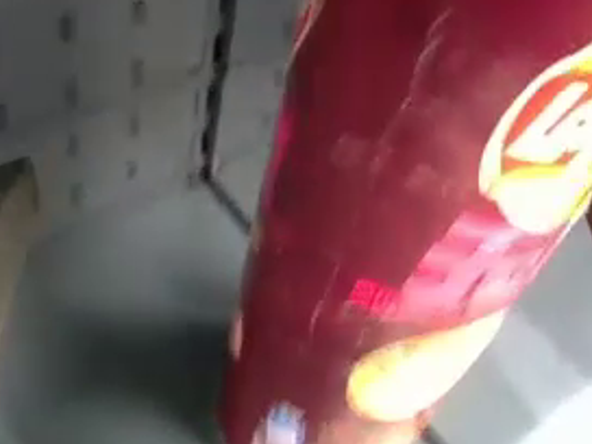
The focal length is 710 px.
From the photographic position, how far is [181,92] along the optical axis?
0.28 m

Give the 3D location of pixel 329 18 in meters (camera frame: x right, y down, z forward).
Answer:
(0.005, -0.037, 0.135)

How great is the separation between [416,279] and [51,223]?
0.17 metres

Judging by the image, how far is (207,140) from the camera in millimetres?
312

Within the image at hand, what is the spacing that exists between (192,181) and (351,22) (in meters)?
0.20

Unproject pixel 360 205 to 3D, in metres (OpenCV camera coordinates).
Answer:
(0.012, -0.003, 0.147)

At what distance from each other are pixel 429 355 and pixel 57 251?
0.526 ft

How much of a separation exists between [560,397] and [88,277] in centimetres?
18.3

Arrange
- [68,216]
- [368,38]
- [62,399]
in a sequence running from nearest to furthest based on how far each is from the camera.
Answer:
[368,38] < [62,399] < [68,216]

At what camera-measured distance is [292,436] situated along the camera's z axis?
21.1cm

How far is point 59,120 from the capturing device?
0.811ft

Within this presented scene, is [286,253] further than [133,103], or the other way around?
[133,103]

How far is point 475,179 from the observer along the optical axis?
0.430 feet

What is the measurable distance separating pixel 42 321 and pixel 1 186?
6.02 inches

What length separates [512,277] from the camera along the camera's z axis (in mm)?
154

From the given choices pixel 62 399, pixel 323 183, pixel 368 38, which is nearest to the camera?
pixel 368 38

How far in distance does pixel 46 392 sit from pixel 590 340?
0.21 m

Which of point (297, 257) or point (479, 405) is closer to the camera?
point (297, 257)

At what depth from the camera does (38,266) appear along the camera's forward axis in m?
0.27

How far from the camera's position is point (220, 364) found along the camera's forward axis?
26.1 centimetres

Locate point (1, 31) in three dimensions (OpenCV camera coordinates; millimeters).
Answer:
(-85, -54, 207)

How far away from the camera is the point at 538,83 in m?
0.12

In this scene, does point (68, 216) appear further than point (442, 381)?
Yes
